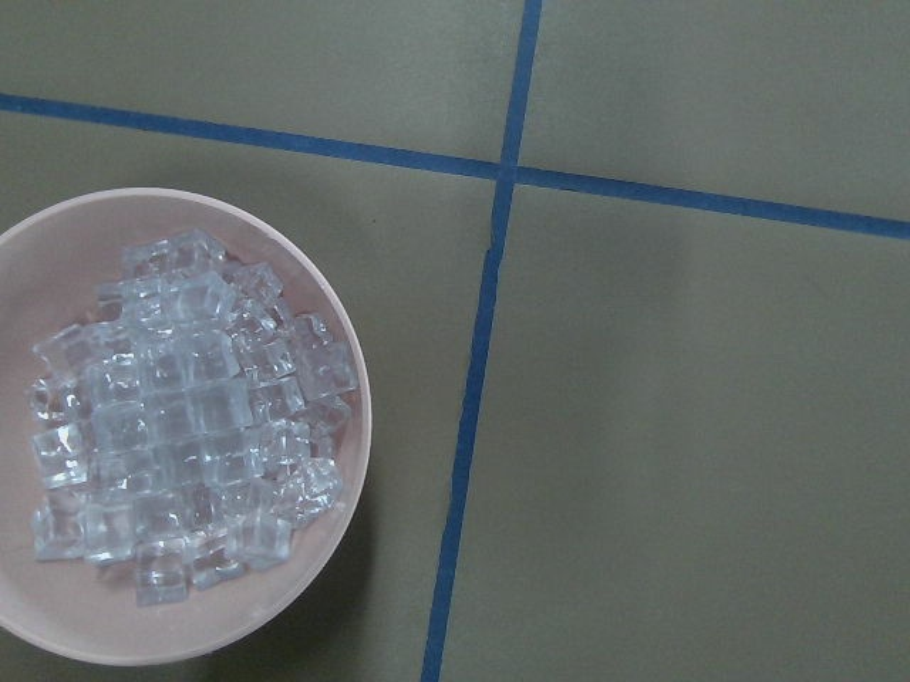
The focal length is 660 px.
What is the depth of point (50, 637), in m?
0.275
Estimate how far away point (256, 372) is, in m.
0.324
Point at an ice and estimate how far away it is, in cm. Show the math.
Pixel: (159, 557)
Opposite edges: (160, 541), (161, 603)
Apparent span = sqrt((161 - 160)^2 + (603 - 541)^2) = 62 px
Real span ≈ 2.9 cm
Distance from the camera = focal length * real span / apparent span = 660 * 2.9 / 62 = 30.9 cm
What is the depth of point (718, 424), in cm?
37.0
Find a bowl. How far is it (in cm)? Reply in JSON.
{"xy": [74, 610], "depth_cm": 29.9}
